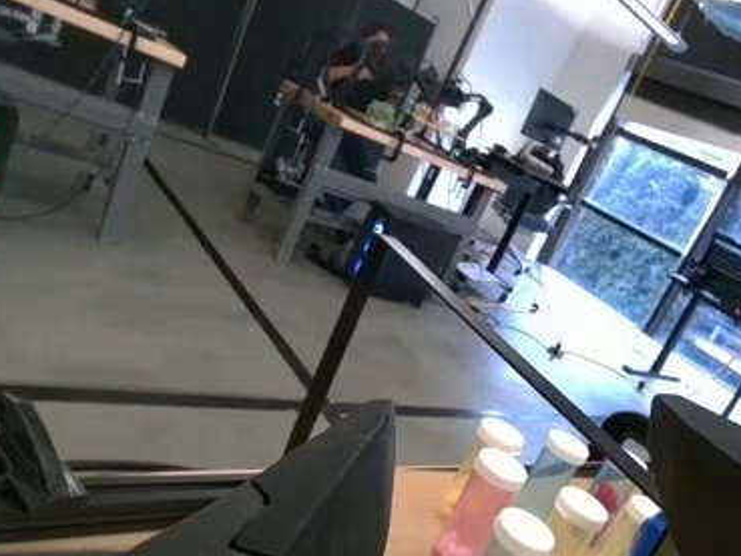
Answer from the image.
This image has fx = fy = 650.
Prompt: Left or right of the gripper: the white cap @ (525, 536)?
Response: right

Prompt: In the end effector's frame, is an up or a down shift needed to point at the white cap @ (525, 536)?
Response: down

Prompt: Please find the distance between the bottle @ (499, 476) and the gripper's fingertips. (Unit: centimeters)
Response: about 21.2 centimetres

